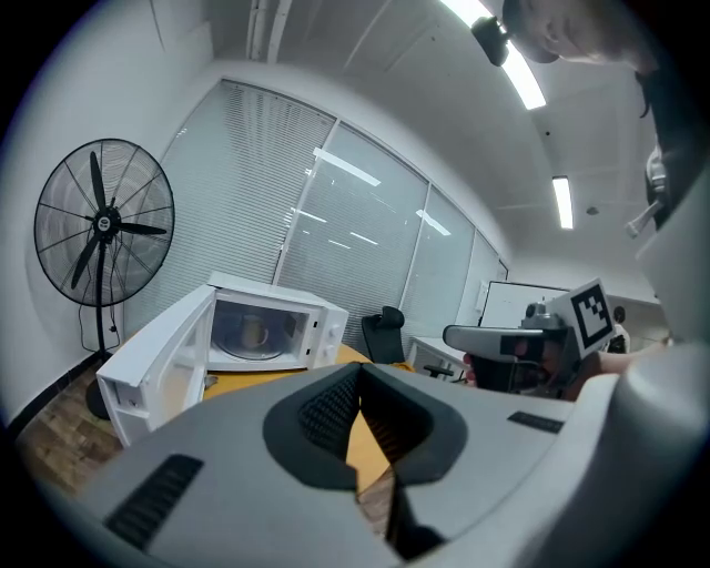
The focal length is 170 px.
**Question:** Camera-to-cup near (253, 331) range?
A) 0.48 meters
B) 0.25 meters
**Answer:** A

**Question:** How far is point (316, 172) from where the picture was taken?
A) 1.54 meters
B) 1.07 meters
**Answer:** B

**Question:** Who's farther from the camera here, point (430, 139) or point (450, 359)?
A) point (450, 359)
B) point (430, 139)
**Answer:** B

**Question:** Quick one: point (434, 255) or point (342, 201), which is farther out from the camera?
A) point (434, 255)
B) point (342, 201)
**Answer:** A

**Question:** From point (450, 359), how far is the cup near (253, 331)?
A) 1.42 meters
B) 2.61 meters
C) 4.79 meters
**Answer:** A

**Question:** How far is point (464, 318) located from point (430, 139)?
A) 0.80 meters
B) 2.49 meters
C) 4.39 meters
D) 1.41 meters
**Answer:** B

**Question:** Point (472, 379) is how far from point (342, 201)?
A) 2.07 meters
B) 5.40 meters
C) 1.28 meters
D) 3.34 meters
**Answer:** C

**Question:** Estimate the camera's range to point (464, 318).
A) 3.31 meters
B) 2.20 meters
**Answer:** B

